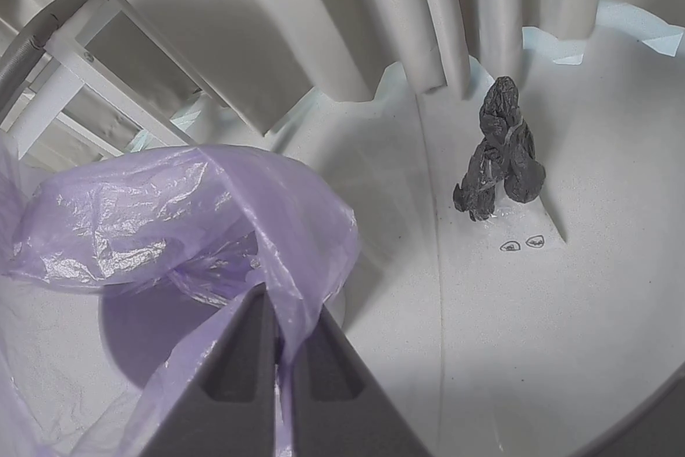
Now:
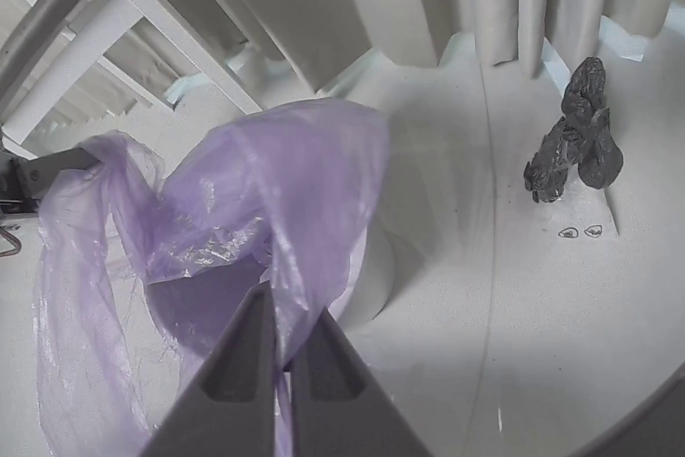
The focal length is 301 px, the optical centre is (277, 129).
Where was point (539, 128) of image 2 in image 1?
[468, 149]
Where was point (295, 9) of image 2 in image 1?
[232, 60]
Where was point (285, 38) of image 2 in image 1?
[226, 88]
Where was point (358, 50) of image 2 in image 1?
[300, 91]
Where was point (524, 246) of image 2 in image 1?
[470, 263]
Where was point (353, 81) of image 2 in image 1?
[298, 120]
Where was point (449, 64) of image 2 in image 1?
[385, 95]
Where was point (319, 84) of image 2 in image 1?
[266, 126]
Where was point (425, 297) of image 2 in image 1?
[378, 323]
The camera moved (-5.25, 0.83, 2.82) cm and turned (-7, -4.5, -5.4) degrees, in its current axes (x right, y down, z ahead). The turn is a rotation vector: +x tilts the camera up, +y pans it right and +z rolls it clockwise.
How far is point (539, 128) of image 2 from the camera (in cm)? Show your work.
Same point in image 1: (468, 149)
Lens distortion: too large to triangulate
Depth ≈ 34.7 cm
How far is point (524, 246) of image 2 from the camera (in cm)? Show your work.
Same point in image 1: (470, 263)
Lens distortion: too large to triangulate
Depth ≈ 29.3 cm
